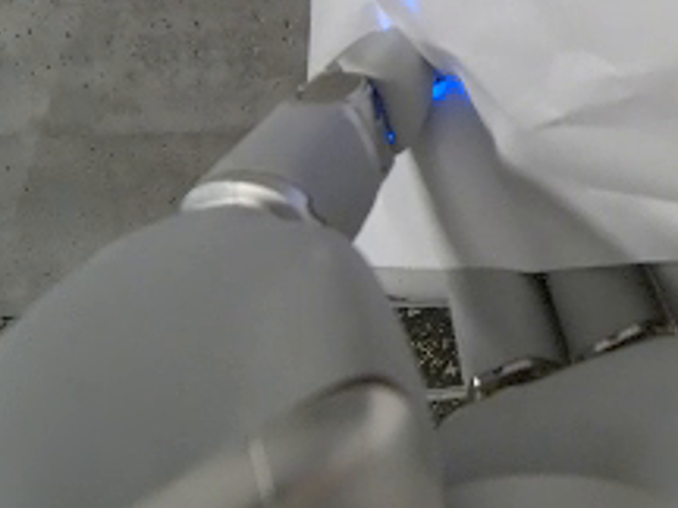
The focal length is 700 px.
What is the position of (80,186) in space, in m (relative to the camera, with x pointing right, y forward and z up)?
(-0.293, 0.959, 0.082)

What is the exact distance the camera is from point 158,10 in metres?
0.836

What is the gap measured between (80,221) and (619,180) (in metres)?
0.957

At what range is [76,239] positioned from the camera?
99.4 centimetres

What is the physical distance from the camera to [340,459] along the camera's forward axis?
0.051 metres

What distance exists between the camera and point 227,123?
2.895ft

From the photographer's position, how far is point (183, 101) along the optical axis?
880 mm

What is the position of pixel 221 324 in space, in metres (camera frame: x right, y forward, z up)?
(-0.008, 0.058, -0.005)

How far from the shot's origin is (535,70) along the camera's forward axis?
88 millimetres

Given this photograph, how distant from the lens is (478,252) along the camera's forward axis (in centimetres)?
10.7

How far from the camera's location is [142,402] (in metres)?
0.055

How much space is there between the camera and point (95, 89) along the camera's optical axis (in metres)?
0.895

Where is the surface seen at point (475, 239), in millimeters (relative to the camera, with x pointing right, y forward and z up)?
(21, 108, 2)
